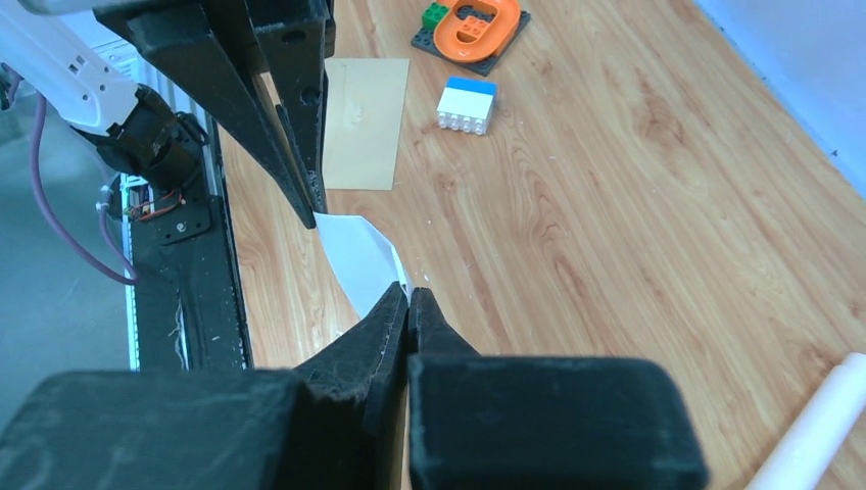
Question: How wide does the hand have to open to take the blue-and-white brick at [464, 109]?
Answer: Something like 7 centimeters.

